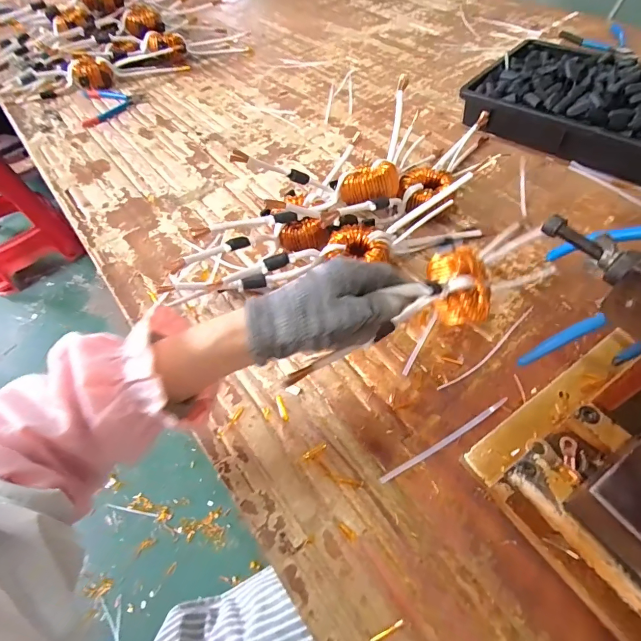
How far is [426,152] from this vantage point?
64.8 centimetres

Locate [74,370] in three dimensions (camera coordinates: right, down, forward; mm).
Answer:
(-163, 33, 256)

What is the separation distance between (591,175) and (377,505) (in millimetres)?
564

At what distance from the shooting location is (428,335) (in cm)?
45.5

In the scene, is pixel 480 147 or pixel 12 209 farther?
pixel 12 209

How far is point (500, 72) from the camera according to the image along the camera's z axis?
0.656 meters

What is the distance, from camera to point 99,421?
0.838 ft

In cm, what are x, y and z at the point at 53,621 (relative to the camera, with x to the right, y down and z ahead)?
(-14.7, 16.5, 21.3)

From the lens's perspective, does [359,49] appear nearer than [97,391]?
No

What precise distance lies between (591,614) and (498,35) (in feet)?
3.434

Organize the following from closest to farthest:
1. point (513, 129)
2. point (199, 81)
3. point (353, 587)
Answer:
point (353, 587)
point (513, 129)
point (199, 81)

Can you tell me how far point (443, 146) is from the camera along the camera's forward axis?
655mm

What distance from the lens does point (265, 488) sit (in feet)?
1.214

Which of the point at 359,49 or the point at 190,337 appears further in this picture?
the point at 359,49

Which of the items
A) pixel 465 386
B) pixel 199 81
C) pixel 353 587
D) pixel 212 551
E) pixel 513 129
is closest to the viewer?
pixel 353 587

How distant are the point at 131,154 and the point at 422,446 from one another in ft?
2.228

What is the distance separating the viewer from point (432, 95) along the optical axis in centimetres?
75.3

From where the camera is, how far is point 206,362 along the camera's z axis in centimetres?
27.8

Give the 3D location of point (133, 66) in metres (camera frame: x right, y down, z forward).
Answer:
(-0.415, -0.564, 0.861)

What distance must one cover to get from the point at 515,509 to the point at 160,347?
32.0cm

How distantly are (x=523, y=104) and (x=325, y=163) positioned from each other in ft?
1.035

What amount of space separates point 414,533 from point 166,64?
3.498ft

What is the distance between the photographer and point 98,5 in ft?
2.615
